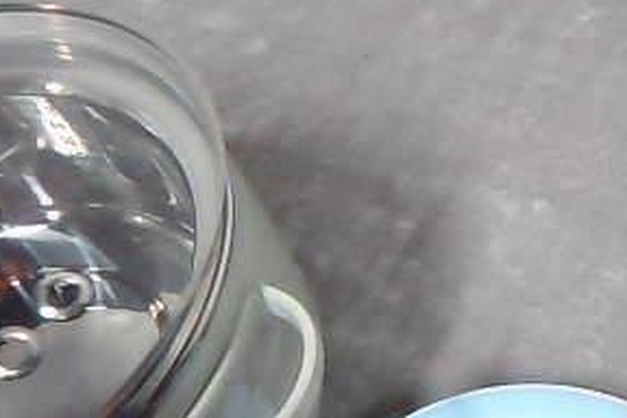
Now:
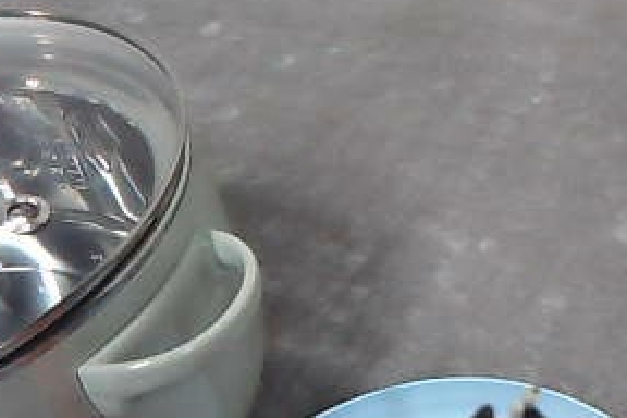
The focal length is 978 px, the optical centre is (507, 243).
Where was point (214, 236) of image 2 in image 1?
[266, 293]
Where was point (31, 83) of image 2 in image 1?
[52, 87]
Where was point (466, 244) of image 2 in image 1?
[519, 207]
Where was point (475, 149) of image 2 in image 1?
[521, 84]
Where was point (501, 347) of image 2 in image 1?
[563, 329]
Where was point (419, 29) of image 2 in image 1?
out of view
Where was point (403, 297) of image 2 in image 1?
[458, 271]
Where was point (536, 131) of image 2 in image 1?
[586, 60]
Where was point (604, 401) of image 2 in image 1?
out of view
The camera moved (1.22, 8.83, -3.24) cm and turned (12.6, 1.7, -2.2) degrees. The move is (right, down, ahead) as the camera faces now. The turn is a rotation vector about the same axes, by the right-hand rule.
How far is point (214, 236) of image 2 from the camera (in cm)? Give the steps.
In image 1: (266, 293)
Lens distortion: small
Corrected for the turn = (266, 293) rotated by (-12.6, -1.7, 2.2) degrees = (220, 506)
Parallax in y = 506 - 236 = 270 px
Pixels from centre = 506 - 243 = 263 px
Depth = (focal length × move down - pixels from centre × move ahead) / parallax = (978 × 8.83 - 263 × (-3.24)) / 270 = (8635.74 - (-852.12)) / 270 = 9487.86 / 270 = 35.1 cm
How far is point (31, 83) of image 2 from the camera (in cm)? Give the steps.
In image 1: (52, 87)
Lens distortion: small
Corrected for the turn = (52, 87) rotated by (-12.6, -1.7, 2.2) degrees = (24, 285)
Parallax in y = 285 - 83 = 202 px
Pixels from centre = 285 - 243 = 42 px
Depth = (focal length × move down - pixels from centre × move ahead) / parallax = (978 × 8.83 - 42 × (-3.24)) / 202 = (8635.74 - (-136.08)) / 202 = 8771.82 / 202 = 43.4 cm
